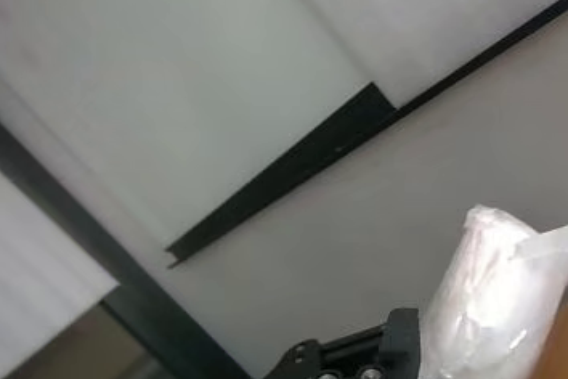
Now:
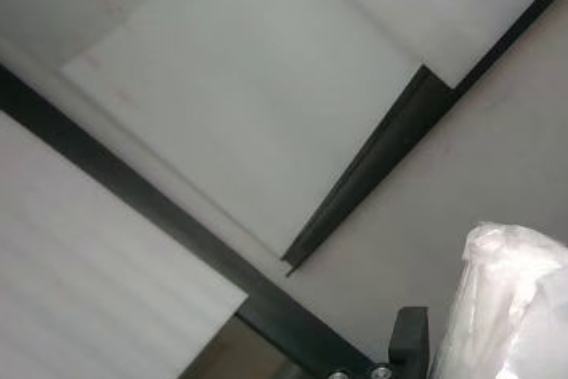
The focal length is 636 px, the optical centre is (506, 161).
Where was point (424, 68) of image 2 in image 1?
[372, 85]
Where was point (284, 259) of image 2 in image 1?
[170, 250]
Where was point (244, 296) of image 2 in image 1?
[115, 284]
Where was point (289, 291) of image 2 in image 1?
[165, 285]
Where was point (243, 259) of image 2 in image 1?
[120, 245]
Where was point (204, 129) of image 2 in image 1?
[117, 105]
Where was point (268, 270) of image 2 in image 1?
[147, 261]
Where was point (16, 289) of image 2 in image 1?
out of view
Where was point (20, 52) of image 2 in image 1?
out of view
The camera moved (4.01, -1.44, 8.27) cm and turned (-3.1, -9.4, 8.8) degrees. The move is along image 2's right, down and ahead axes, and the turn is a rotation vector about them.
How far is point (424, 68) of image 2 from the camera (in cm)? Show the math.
Match in image 1: (372, 85)
Lens distortion: small
With the camera's turn undone = (372, 85) rotated by (3.1, 9.4, -8.8) degrees = (465, 65)
Shift in x = 465 - 424 = 41 px
Pixels from centre = 465 - 506 = -41 px
Depth = (focal length * move right - pixels from centre * move ahead) / shift = (636 * 4.01 - (-41) * 8.27) / 41 = (2550.36 - (-339.07)) / 41 = 2889.43 / 41 = 70.5 cm
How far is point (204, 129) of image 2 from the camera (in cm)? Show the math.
Match in image 1: (117, 105)
Lens distortion: too large to triangulate
Estimated depth ≈ 138.7 cm
